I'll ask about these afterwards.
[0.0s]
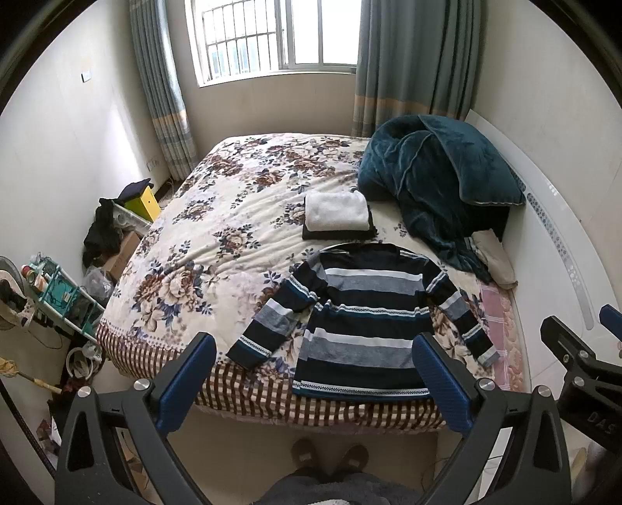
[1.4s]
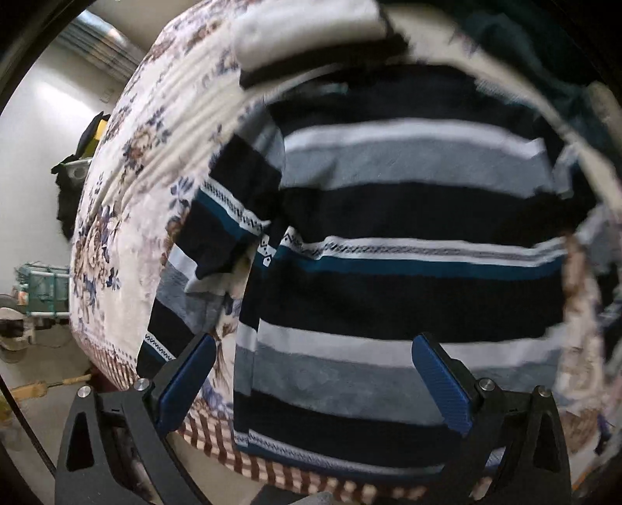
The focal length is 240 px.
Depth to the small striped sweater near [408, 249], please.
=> 20.4 centimetres
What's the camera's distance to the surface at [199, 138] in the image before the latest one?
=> 184.6 centimetres
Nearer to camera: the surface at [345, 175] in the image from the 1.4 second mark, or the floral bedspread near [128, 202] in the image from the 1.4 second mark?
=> The surface at [345, 175] in the image from the 1.4 second mark
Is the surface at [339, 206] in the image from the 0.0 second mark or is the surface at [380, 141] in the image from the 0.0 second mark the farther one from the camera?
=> The surface at [380, 141] in the image from the 0.0 second mark
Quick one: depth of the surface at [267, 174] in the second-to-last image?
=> 125.8 centimetres
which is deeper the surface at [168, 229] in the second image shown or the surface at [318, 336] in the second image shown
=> The surface at [168, 229] in the second image shown
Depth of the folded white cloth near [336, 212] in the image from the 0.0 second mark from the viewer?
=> 94.1 centimetres
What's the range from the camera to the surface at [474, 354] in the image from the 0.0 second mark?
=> 65.0 centimetres
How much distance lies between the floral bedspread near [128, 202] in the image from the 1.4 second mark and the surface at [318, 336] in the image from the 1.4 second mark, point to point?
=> 44.8 centimetres
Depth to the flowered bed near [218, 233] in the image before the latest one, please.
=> 98.4 centimetres
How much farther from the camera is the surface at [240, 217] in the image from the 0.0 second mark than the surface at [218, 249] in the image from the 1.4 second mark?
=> 78.1 centimetres
